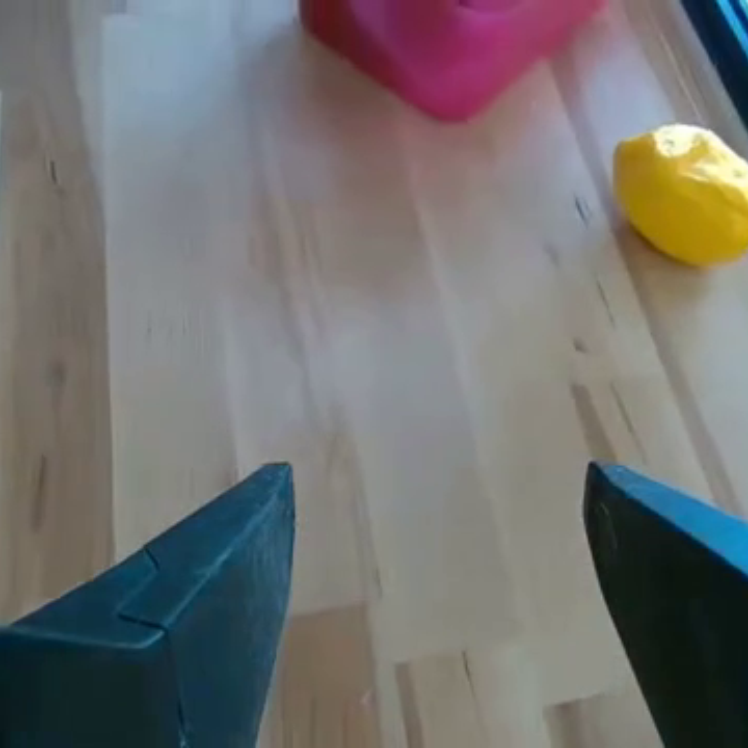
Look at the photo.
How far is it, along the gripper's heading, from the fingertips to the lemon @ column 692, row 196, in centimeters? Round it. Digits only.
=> 18
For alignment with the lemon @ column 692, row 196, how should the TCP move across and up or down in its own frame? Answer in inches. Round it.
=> 4 to the right / 1 up
